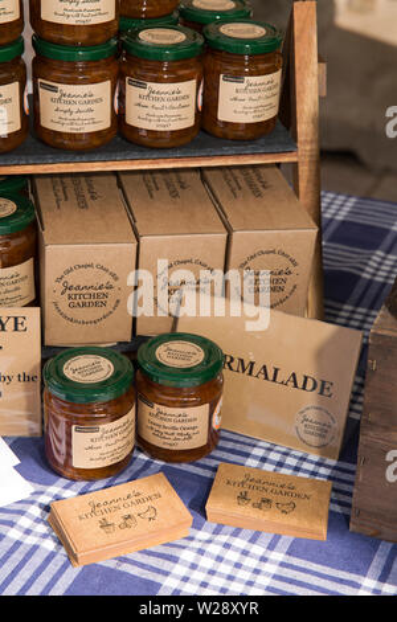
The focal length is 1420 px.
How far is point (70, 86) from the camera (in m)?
1.07
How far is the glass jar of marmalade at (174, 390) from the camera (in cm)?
108.9
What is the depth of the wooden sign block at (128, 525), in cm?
102.4
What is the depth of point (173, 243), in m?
1.15
